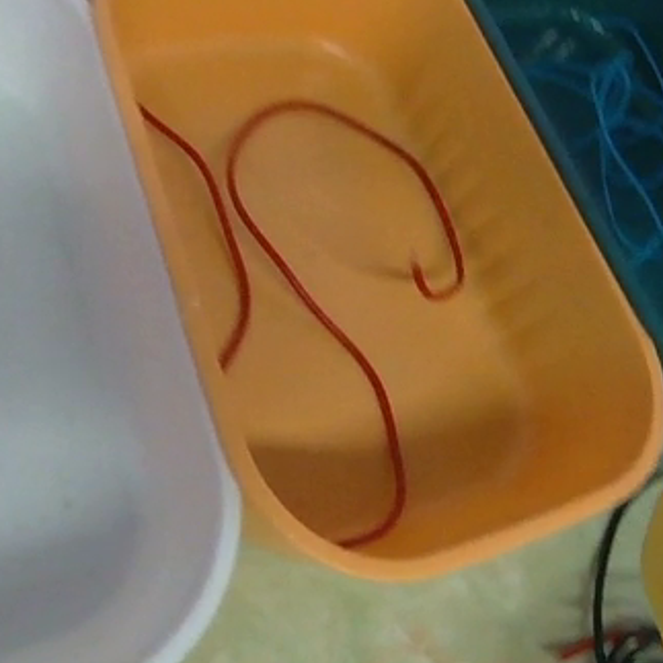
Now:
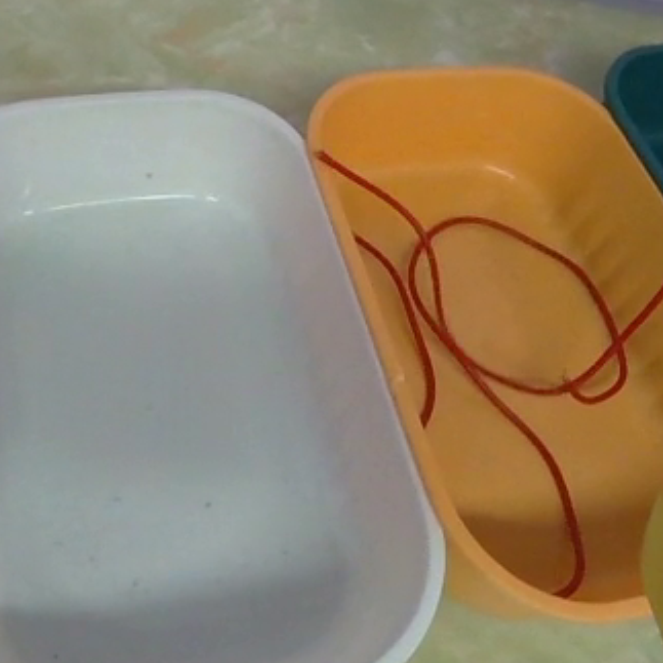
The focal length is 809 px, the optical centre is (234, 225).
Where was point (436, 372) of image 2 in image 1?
[251, 283]
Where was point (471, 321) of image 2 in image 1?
[294, 223]
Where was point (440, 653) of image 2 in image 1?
[243, 605]
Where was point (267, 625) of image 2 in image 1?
[40, 593]
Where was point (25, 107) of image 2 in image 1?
out of view
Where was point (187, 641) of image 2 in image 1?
out of view
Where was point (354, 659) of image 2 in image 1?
[128, 644]
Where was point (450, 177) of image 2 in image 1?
[278, 56]
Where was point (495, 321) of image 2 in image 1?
[321, 222]
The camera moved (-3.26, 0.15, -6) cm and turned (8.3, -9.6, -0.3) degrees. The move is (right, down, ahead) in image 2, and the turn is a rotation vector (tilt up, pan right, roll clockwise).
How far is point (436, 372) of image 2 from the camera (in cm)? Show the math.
Match in image 1: (251, 283)
Lens distortion: small
With the camera's turn undone = (251, 283) rotated by (-8.3, 9.6, 0.3) degrees = (390, 406)
Shift in x = 390 − 436 = -46 px
Pixels from centre = 390 − 234 = 156 px
Depth = (focal length × move right − pixels from centre × move ahead) ÷ shift = (809 × (-3.26) − 156 × (-6)) ÷ (-46) = (-2637.34 − (-936)) ÷ (-46) = -1701.34 ÷ (-46) = 37.0 cm
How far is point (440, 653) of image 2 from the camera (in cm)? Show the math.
Match in image 1: (243, 605)
Lens distortion: small
With the camera's turn undone = (243, 605) rotated by (-8.3, 9.6, 0.3) degrees = (385, 768)
Shift in y = 768 − 653 = 115 px
Pixels from centre = 768 − 225 = 543 px
Depth = (focal length × move down − pixels from centre × move ahead) ÷ shift = (809 × 0.15 − 543 × (-6)) ÷ 115 = (121.35 − (-3258)) ÷ 115 = 3379.35 ÷ 115 = 29.4 cm
